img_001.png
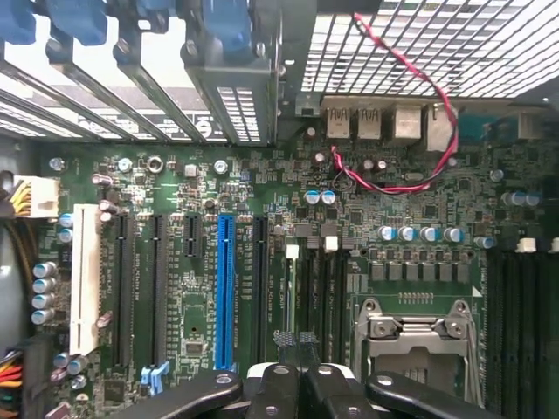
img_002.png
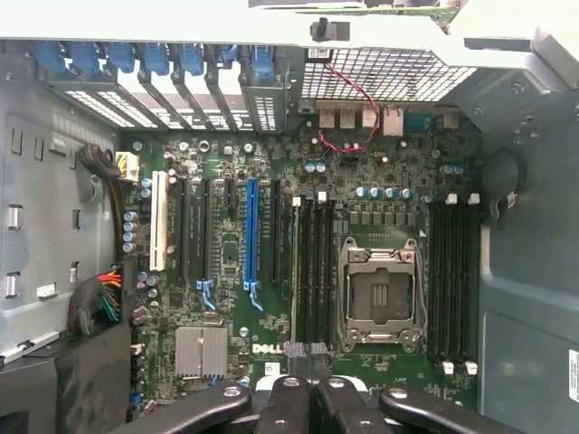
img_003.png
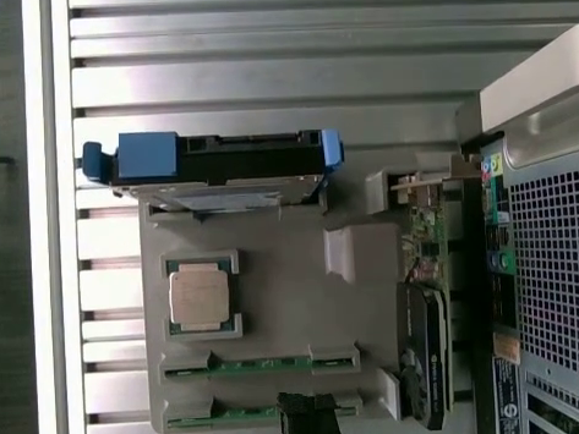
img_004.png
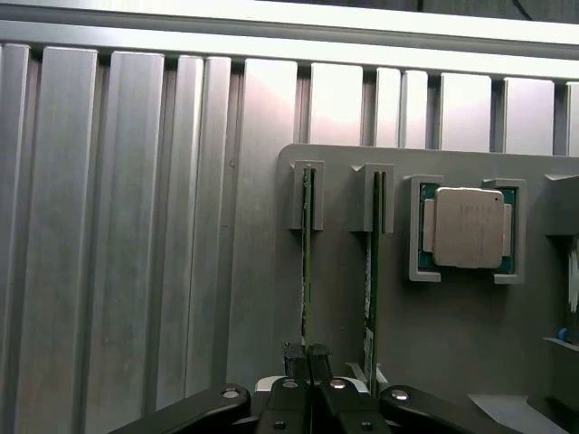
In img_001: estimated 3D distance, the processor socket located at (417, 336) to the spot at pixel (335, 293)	2.1 inches
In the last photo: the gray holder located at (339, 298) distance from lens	7.9 inches
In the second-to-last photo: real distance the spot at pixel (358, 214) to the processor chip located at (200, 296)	5.3 inches
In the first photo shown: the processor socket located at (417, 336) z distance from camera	8.0 inches
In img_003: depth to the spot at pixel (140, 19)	15.2 inches
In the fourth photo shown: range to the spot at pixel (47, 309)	8.0 inches
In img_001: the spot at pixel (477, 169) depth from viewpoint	8.4 inches
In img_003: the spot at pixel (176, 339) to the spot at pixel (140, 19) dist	9.9 inches
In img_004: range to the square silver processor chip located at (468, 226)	7.5 inches
